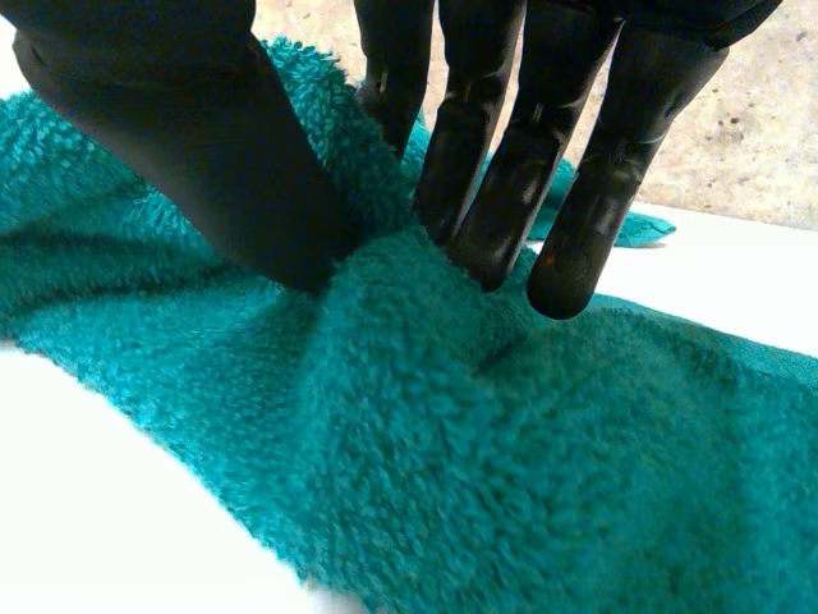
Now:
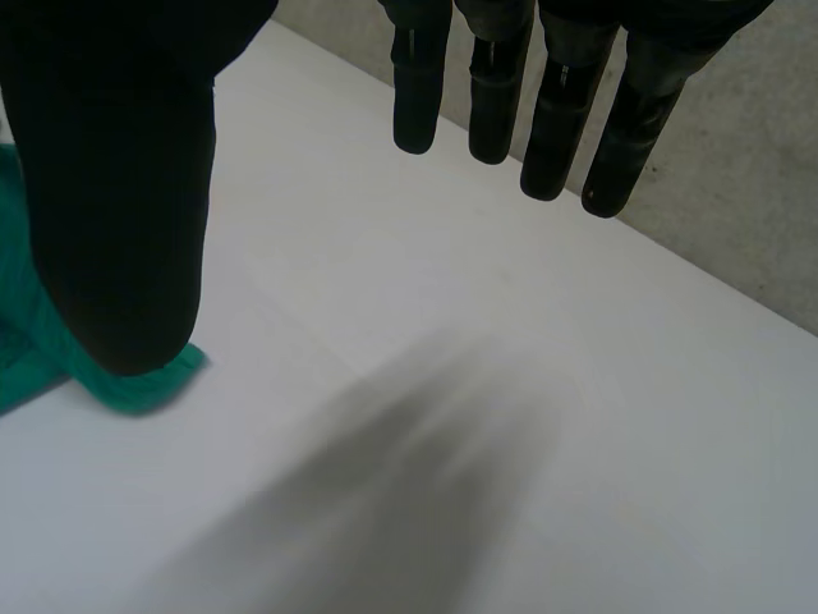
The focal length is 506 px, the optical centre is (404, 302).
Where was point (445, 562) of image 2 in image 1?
out of view
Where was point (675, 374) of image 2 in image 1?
out of view
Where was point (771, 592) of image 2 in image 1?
out of view
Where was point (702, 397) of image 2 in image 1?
out of view
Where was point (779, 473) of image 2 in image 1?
out of view
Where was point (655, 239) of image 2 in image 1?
[775, 224]
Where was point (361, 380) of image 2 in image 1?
out of view
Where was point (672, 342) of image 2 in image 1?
out of view
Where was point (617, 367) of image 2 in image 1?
out of view
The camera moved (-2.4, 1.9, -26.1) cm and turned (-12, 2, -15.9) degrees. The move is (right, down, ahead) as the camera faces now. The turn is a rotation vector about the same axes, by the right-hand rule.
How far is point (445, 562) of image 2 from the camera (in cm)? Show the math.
Match in image 1: out of view, so can't triangulate
Depth: about 31.1 cm
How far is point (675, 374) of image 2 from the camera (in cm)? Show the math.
Match in image 1: out of view, so can't triangulate
Depth: about 48.5 cm
